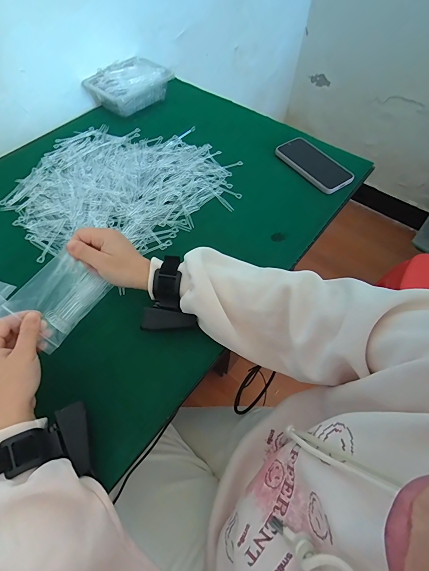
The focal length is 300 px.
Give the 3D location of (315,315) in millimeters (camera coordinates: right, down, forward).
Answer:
(119, 35, 355)

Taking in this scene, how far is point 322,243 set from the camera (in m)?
1.56

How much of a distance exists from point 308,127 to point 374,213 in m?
0.56

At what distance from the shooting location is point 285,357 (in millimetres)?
374

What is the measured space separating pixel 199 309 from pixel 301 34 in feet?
4.72

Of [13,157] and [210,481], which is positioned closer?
[210,481]

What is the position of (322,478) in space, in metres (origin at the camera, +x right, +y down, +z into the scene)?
(0.094, 0.167, 0.262)

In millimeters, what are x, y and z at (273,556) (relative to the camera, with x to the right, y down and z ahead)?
(52, 239, 267)

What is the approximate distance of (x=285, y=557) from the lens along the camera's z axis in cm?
26.1

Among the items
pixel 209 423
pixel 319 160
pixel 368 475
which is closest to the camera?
pixel 368 475

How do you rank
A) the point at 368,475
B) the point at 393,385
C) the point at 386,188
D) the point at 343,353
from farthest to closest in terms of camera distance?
the point at 386,188 → the point at 343,353 → the point at 393,385 → the point at 368,475

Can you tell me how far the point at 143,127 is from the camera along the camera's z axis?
72.2 cm

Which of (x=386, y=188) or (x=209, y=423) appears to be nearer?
(x=209, y=423)

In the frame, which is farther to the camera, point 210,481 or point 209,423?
point 209,423

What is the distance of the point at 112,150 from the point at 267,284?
1.481 ft

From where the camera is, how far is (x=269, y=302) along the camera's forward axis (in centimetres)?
38.3

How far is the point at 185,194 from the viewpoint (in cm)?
56.1

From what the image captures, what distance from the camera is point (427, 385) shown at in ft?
0.77

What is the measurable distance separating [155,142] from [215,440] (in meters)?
0.60

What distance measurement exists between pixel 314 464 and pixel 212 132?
2.159ft

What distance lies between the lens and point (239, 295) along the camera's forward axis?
1.285 ft

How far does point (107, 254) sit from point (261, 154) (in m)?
0.42

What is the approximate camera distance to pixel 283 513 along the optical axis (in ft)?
0.96
